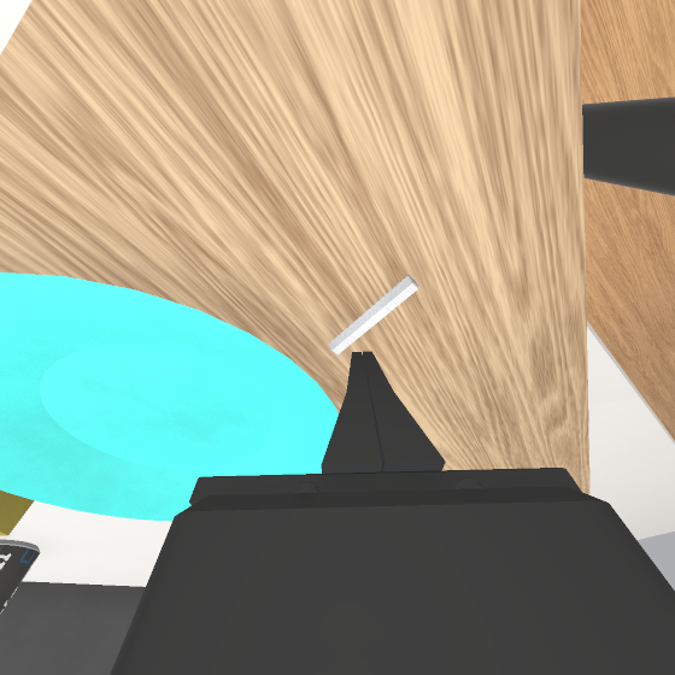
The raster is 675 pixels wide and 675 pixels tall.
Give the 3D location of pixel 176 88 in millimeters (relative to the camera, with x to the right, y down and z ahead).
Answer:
(-43, -67, 70)

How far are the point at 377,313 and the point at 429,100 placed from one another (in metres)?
0.069

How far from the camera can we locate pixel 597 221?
80.0cm

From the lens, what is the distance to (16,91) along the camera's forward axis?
69 millimetres

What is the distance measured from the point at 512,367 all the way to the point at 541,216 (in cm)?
8.4

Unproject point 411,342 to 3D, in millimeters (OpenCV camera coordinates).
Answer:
(37, 3, 133)

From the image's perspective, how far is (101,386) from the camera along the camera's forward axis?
13.3 cm

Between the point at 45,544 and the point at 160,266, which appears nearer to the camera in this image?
the point at 160,266

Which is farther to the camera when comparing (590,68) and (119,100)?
(590,68)

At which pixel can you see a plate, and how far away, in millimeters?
(141, 400), 142 millimeters

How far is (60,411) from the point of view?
143mm

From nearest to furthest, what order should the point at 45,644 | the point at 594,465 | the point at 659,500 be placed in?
the point at 594,465 < the point at 659,500 < the point at 45,644

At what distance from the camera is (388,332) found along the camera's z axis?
0.127m

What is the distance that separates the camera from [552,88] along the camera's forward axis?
75mm

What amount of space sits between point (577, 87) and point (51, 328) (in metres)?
0.195

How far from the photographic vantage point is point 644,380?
4.334 ft

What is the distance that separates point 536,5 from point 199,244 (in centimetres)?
11.5

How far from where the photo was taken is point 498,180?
0.291 feet
